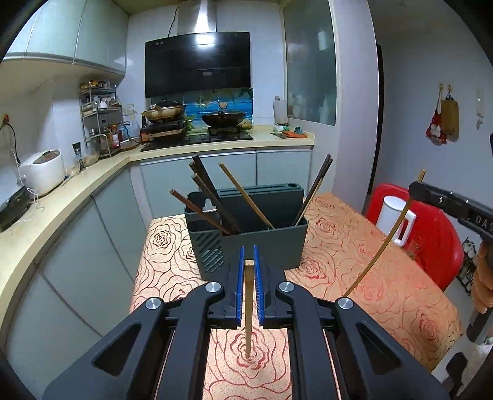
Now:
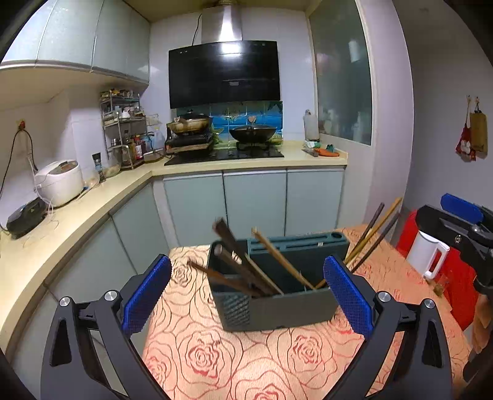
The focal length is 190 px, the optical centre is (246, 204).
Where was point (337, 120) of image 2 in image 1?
[305, 104]
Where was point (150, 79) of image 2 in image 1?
[126, 70]
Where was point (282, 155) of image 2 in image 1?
[251, 138]
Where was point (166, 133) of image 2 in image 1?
[141, 122]
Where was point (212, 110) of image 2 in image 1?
[185, 99]
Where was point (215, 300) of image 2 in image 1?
[192, 240]
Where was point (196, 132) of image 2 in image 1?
[170, 118]
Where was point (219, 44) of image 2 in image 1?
[194, 35]
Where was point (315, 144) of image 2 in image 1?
[284, 127]
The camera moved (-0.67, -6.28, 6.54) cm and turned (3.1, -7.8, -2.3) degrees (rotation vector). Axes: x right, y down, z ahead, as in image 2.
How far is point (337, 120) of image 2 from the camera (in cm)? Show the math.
Same point in image 1: (305, 104)
Lens distortion: too large to triangulate
Depth ≈ 108.9 cm
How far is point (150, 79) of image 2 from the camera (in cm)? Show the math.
Same point in image 1: (126, 70)
Lens distortion: too large to triangulate
Depth ≈ 122.2 cm
